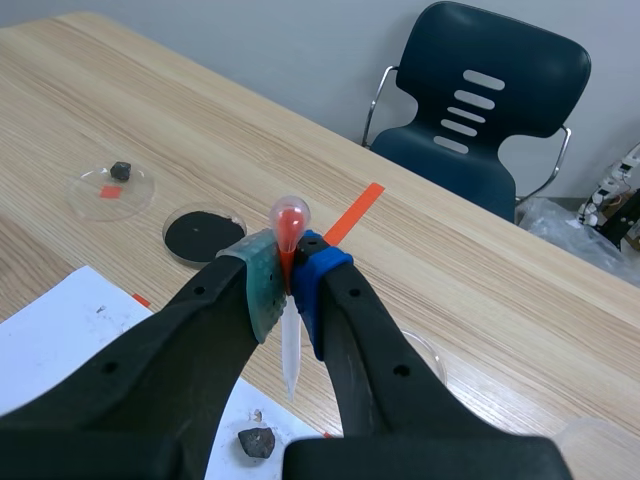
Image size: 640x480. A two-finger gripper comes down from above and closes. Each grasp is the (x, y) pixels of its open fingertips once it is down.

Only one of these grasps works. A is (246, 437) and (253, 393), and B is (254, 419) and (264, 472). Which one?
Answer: B

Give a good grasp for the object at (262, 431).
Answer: [[255, 417], [260, 477]]

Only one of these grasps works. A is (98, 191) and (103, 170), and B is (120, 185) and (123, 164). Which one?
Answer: B

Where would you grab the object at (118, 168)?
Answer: [[102, 177], [141, 171]]

